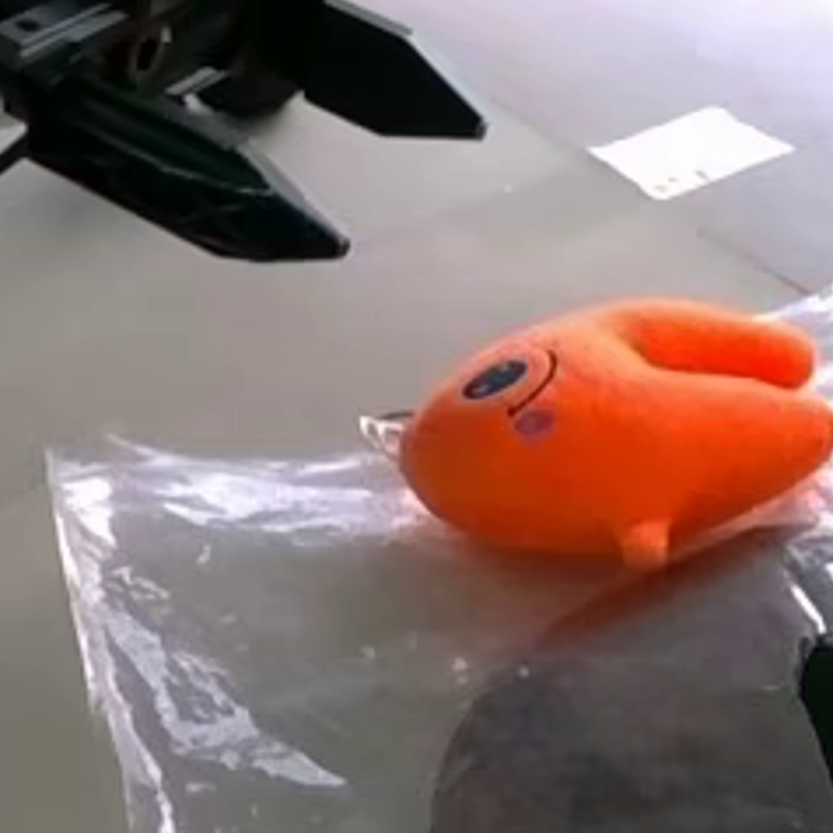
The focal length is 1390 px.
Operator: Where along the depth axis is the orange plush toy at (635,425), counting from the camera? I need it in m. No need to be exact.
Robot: 0.30m
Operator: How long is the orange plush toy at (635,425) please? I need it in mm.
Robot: 101mm
